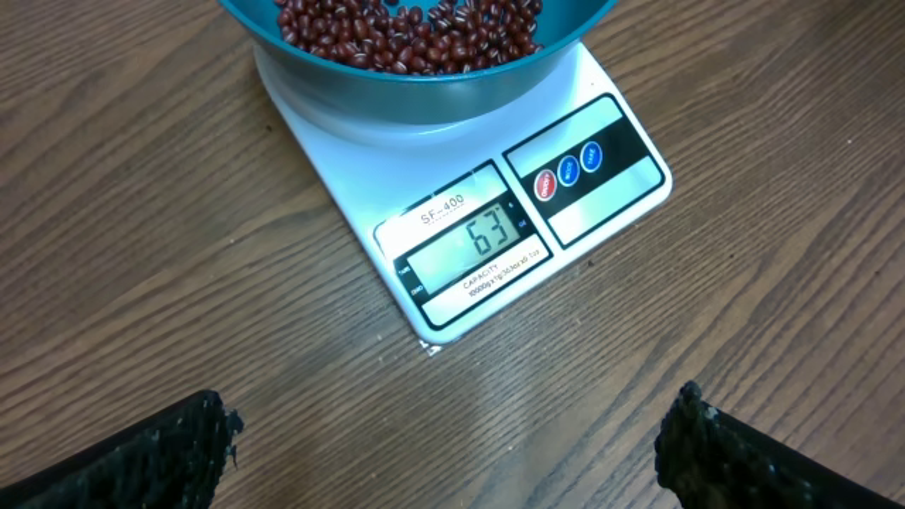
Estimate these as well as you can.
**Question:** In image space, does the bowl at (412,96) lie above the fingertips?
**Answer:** Yes.

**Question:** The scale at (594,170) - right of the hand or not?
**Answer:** Yes.

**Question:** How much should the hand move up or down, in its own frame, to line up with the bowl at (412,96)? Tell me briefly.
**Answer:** The gripper should go 5.3cm up.

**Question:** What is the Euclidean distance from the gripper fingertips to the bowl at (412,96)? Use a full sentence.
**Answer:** The straight-line distance between the gripper tips and the bowl at (412,96) is 10.4cm.

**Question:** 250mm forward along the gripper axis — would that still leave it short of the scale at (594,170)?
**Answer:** No.

